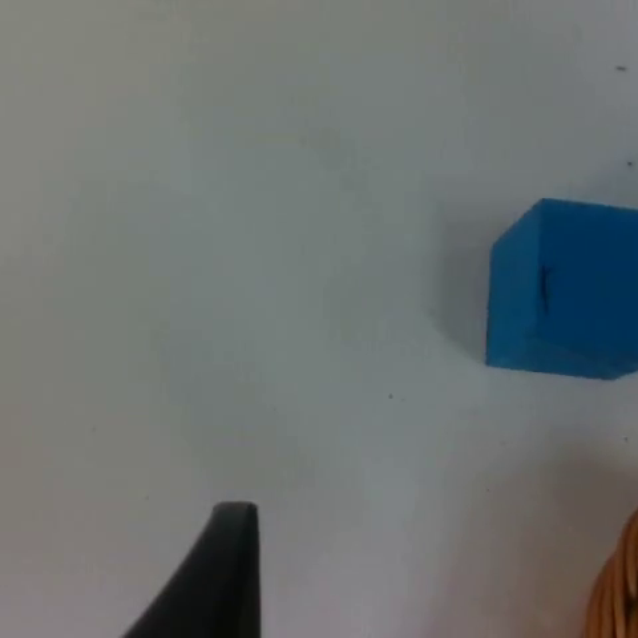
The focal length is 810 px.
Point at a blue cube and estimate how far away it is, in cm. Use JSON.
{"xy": [585, 282], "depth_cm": 27.1}
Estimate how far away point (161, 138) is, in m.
0.33
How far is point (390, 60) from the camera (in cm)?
34.6
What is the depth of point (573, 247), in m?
0.27
